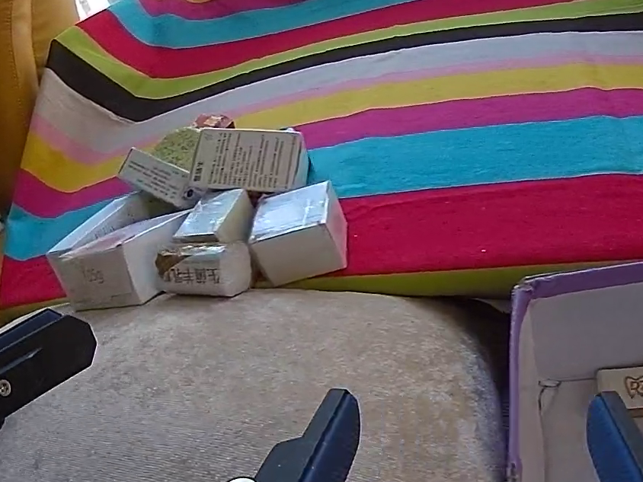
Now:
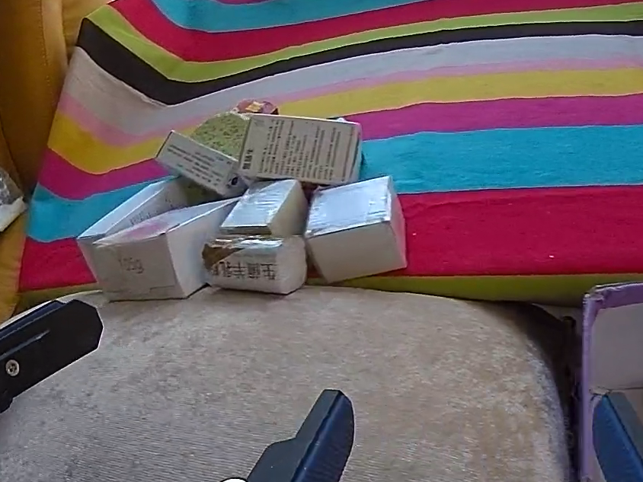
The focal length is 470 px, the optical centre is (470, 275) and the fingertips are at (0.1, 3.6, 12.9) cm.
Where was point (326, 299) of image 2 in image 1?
[267, 300]
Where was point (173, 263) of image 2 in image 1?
[129, 272]
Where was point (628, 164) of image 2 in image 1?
[567, 157]
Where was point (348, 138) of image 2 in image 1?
[290, 147]
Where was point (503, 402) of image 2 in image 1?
[428, 391]
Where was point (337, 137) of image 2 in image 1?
[280, 146]
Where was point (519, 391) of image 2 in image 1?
[446, 381]
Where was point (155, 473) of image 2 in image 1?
[107, 460]
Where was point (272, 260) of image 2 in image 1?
[216, 265]
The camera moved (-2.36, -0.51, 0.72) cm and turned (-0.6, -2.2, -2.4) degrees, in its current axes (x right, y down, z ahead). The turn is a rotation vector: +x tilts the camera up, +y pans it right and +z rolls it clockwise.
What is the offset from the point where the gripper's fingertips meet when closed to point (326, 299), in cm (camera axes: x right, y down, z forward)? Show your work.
Same point in image 1: (267, 300)
Lens distortion: too large to triangulate
Depth by eye ≈ 20.0 cm
Right of the camera ≈ -6.3 cm
Down from the camera ≈ 1.1 cm
Offset = (right, down, depth) − fingertips = (-6.3, 1.1, 20.0) − (0.1, 3.6, 12.9) = (-6.4, -2.5, 7.1) cm
Is that point where the fingertips would close? no
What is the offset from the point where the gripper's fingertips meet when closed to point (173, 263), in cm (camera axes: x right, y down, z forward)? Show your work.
Same point in image 1: (129, 272)
Lens distortion: too large to triangulate
Depth by eye ≈ 19.0 cm
Right of the camera ≈ -14.0 cm
Down from the camera ≈ -0.6 cm
Offset = (right, down, depth) − fingertips = (-14.0, -0.6, 19.0) − (0.1, 3.6, 12.9) = (-14.1, -4.2, 6.1) cm
Is that point where the fingertips would close? no
